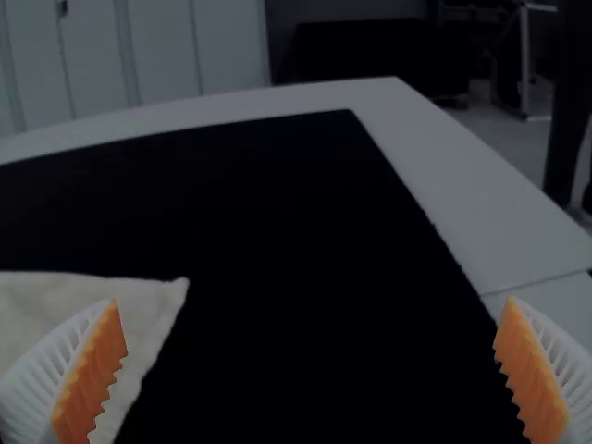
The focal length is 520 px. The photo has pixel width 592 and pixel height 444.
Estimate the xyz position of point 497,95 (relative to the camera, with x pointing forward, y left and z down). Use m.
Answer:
(3.193, -1.344, -0.938)

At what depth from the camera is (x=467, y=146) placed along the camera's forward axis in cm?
74.7

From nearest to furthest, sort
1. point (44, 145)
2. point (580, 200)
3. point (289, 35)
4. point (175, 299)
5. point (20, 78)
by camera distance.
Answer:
point (175, 299)
point (44, 145)
point (580, 200)
point (20, 78)
point (289, 35)

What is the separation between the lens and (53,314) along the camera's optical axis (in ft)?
1.358

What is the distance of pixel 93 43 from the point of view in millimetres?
3022

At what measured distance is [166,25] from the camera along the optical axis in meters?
3.063

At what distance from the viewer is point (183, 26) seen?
3.086 meters

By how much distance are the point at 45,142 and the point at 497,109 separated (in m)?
3.000

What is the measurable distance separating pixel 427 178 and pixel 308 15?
3320 mm

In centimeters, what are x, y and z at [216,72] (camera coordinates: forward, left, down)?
(329.3, 58.2, -107.9)

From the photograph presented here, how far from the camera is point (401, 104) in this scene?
0.949m

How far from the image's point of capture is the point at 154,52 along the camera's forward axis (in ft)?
10.318

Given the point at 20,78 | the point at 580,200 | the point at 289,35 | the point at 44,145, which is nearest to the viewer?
the point at 44,145

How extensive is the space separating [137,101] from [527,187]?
3.161 m

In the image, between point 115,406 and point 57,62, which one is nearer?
point 115,406

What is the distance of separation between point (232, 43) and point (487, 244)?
3.054m

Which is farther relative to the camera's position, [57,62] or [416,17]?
[416,17]

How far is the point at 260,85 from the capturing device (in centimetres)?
338.7

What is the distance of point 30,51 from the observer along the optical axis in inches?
115.71

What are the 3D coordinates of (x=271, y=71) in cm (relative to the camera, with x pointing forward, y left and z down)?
(375.6, 23.9, -122.3)

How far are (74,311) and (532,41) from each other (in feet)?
10.882

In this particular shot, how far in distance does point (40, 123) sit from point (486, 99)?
10.788 feet

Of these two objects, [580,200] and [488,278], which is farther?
[580,200]
